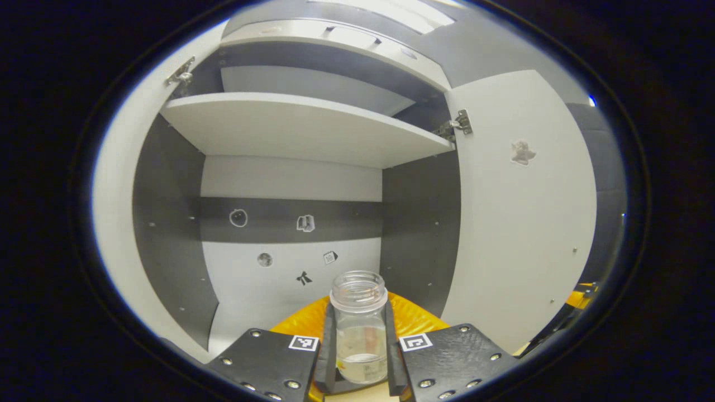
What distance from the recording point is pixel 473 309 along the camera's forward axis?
9.24 inches

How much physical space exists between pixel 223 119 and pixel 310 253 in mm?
405

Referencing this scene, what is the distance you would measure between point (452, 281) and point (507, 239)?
156 millimetres

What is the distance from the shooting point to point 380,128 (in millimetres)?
256

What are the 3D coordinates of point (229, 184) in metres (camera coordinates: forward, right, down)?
(0.358, -0.315, -0.054)

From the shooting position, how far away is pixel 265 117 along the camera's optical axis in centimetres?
20.0

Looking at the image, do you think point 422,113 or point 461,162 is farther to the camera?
point 422,113

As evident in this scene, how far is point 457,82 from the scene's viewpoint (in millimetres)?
278

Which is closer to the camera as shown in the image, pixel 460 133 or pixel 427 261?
pixel 460 133

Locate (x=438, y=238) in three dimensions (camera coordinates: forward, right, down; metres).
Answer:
(0.355, 0.180, 0.085)

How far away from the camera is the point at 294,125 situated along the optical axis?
24.1 cm

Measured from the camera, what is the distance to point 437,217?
0.36 metres

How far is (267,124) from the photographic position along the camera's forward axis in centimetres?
22.3

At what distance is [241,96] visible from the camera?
143mm

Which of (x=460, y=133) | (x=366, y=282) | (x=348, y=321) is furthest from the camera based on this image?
(x=460, y=133)

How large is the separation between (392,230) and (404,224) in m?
0.06

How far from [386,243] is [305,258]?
0.797ft

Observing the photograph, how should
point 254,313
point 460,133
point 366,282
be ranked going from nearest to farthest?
point 366,282 → point 460,133 → point 254,313

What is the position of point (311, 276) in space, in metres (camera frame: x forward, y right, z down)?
(0.445, -0.125, 0.229)

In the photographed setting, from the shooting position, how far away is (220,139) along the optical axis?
0.804ft

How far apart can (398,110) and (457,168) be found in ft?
0.88

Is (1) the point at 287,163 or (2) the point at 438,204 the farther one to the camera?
(1) the point at 287,163

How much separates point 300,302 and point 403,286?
0.986 feet
